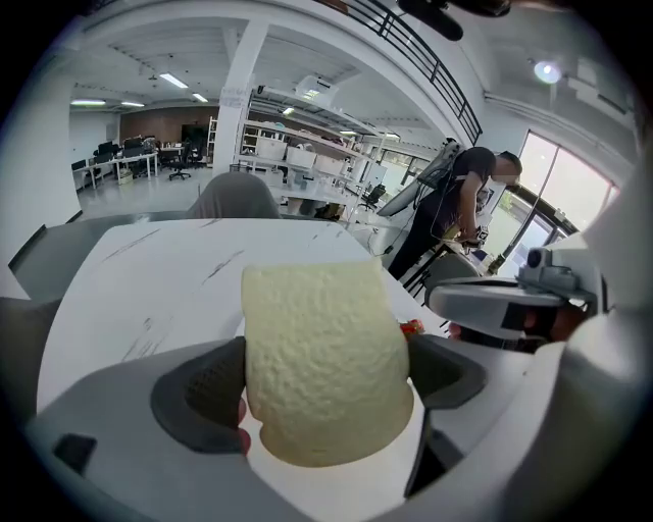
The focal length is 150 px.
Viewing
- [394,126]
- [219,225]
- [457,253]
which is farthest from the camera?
[394,126]

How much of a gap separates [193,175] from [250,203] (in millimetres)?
5040

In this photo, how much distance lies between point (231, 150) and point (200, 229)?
1.661 m

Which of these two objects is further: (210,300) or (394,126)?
(394,126)

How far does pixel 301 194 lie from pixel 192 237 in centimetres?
208.0

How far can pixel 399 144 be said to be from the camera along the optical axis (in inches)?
168.97

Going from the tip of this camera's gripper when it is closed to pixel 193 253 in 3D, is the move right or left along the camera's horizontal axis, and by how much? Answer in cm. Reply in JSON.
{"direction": "left", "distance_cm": 25.7}

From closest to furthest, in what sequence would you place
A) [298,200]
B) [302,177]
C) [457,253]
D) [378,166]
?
[457,253] < [302,177] < [298,200] < [378,166]

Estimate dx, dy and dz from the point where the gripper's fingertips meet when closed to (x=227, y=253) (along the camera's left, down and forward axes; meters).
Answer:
(0.200, -0.069, 0.155)

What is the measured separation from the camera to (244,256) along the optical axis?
276 millimetres

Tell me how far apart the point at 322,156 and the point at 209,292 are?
86.15 inches

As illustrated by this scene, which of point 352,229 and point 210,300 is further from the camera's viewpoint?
point 352,229

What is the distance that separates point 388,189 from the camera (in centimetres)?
496.8

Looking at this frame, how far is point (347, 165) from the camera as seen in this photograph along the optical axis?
207.0 centimetres

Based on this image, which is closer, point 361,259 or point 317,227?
point 361,259

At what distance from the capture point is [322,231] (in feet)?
1.491

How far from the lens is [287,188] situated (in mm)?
2162

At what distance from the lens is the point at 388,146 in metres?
4.583

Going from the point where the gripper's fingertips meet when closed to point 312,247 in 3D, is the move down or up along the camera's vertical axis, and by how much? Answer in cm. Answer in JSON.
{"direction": "up", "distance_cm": 8.8}

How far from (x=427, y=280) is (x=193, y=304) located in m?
1.328

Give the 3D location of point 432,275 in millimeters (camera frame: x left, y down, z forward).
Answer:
(-775, 107, 998)

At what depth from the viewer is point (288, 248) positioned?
340 millimetres

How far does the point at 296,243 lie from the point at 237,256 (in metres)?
0.141

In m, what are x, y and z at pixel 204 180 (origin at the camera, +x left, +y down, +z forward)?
(3.262, -2.156, 3.189)

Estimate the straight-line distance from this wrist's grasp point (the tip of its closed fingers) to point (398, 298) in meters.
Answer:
0.257

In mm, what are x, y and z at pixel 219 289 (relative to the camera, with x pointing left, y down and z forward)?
(162, 42, 204)

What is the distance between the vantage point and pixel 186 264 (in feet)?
0.690
